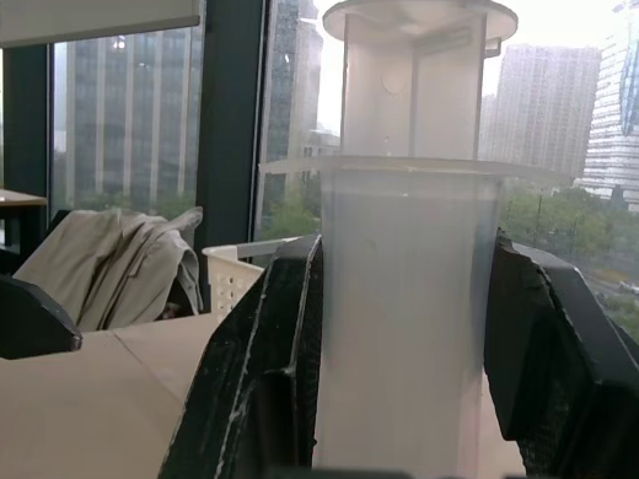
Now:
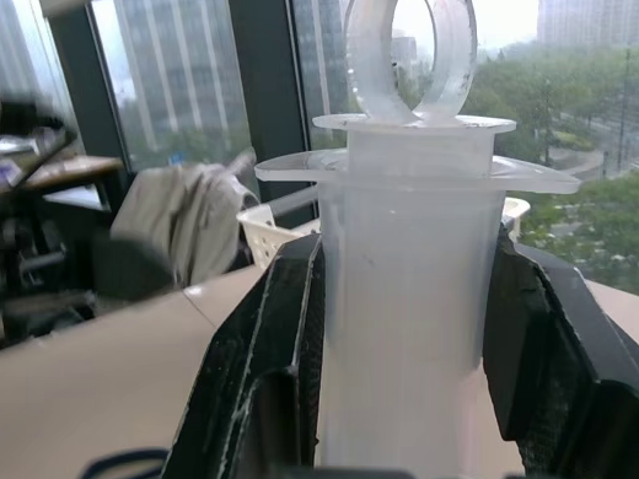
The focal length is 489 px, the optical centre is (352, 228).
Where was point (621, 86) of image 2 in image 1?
[533, 226]
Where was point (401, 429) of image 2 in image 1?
moved
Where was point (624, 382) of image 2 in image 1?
on the gripper
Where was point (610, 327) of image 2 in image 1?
on the gripper
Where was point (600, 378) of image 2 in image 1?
on the gripper
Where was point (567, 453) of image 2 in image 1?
on the gripper
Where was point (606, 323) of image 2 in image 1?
on the gripper
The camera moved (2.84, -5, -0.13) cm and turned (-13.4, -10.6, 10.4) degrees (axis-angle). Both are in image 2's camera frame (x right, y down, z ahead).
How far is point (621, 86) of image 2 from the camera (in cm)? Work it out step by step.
Same point in image 1: (533, 226)
Lens distortion: small
Without the rotation = (533, 226) rotated by (13.4, 10.6, -10.4) degrees = (639, 57)
Parallax in y = 57 - 86 = -29 px
Pixels from centre = 57 - 228 = -171 px
Depth = (focal length · move down - pixels from centre · move ahead) / parallax = (489 · (-5) - (-171) · (-0.13)) / (-29) = (-2445 - 22.23) / (-29) = -2467.23 / (-29) = 85.1 cm
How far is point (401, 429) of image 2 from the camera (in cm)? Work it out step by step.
Same point in image 1: it moved, so can't triangulate
Estimated depth ≈ 9.7 cm
